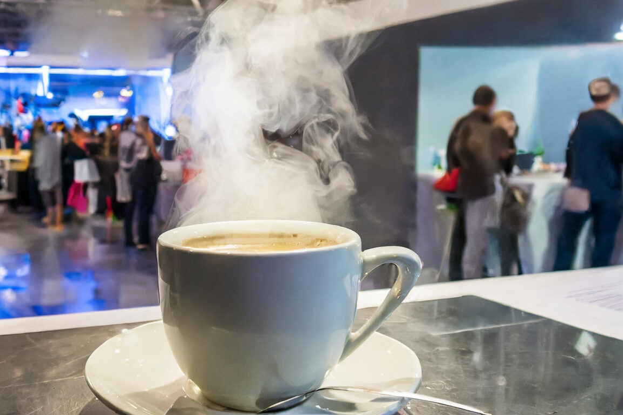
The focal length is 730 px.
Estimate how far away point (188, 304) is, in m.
0.32
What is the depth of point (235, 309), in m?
0.31
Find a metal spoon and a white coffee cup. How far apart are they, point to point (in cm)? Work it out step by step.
Metal spoon: pixel (378, 393), depth: about 31.8 cm
White coffee cup: pixel (269, 307), depth: about 31.1 cm
Offset in the image plane: about 6.1 cm
Depth offset = 31.8 - 31.1 = 0.7 cm
Straight-line distance = sqrt(offset in the image plane^2 + depth offset^2) = sqrt(6.1^2 + 0.7^2) = 6.1 cm
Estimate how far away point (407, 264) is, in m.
0.34
